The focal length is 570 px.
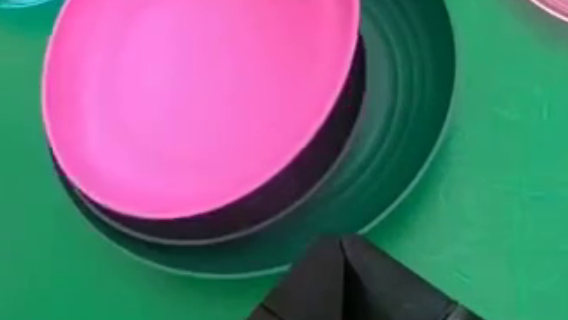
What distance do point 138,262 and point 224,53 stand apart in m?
0.131

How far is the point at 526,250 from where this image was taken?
0.963ft

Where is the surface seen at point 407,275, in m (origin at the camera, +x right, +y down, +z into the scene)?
(0.019, 0.017, 0.087)

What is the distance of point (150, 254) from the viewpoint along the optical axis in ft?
1.007

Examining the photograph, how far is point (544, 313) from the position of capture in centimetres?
28.1

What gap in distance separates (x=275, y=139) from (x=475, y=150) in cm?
11.3

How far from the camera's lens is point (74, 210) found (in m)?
0.355

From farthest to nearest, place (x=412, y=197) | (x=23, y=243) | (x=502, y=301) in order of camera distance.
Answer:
1. (x=23, y=243)
2. (x=412, y=197)
3. (x=502, y=301)

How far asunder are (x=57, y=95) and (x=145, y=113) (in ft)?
0.163

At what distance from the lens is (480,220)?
0.304 metres

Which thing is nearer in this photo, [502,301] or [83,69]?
[502,301]

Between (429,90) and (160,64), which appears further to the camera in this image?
(160,64)

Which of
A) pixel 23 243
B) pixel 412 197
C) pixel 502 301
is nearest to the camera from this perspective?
pixel 502 301

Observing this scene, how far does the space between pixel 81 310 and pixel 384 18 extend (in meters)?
0.243

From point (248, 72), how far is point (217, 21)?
4.1 cm

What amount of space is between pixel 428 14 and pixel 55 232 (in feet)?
0.835

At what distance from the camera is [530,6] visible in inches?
13.56

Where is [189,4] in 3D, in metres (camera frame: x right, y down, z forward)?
(-0.056, -0.093, 0.342)

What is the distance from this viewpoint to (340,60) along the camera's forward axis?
0.944 feet

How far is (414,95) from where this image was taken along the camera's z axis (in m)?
0.310

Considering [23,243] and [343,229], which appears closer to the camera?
[343,229]

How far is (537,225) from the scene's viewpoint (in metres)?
0.297

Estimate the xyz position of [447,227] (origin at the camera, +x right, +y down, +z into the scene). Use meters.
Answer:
(0.087, 0.036, 0.306)
